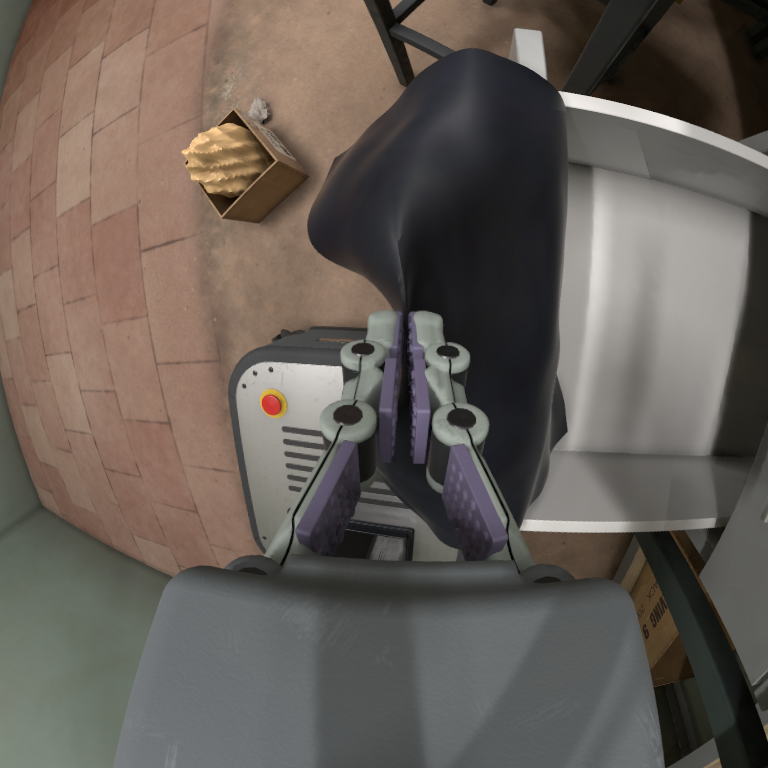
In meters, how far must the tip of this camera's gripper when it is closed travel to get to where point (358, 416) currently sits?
0.050

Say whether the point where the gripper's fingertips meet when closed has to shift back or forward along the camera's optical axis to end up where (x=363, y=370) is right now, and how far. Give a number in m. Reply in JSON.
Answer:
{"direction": "back", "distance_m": 0.024}

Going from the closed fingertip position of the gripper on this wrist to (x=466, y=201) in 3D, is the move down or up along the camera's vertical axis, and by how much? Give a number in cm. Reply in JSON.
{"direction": "up", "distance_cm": 6.9}

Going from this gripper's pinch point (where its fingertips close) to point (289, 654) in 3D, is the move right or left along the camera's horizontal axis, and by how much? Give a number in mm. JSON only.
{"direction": "left", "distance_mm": 20}

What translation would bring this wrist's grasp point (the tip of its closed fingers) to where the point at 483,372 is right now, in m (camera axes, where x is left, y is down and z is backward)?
(-0.043, 0.004, -0.048)

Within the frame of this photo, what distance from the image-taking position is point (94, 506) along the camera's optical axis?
1225 mm

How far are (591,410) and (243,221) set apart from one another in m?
0.685

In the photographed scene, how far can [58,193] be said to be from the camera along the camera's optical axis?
805mm

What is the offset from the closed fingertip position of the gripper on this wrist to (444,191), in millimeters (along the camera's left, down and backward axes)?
(-17, -70, 0)

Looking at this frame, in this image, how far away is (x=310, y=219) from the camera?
187mm

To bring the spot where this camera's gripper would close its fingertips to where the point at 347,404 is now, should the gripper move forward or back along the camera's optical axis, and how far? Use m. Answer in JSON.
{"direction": "back", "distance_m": 0.040}

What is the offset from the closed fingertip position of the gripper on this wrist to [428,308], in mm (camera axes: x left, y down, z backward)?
(-12, -24, -27)

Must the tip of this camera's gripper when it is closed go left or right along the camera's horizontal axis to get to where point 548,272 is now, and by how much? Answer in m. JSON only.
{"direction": "right", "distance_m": 0.084}

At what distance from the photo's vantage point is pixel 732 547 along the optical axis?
188 millimetres

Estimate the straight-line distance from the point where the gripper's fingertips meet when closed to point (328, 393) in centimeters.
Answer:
39.8

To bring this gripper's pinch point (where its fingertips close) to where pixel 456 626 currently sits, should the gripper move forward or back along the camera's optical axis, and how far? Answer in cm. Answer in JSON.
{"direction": "back", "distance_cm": 9.8}

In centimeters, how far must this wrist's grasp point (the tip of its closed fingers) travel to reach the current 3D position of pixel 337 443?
5.9

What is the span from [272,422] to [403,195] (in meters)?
0.483

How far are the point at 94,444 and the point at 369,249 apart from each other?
1.446 metres

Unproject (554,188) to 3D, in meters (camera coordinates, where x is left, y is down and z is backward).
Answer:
(-0.095, -0.109, -0.174)
